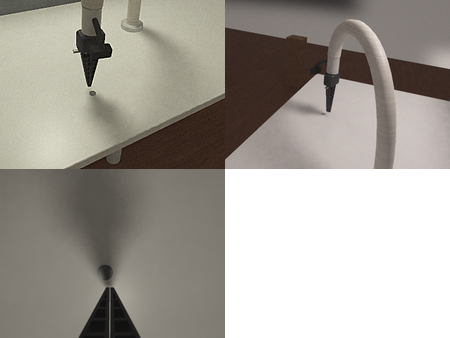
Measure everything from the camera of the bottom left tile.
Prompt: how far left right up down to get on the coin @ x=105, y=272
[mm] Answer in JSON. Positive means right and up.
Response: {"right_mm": -6, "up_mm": 21}

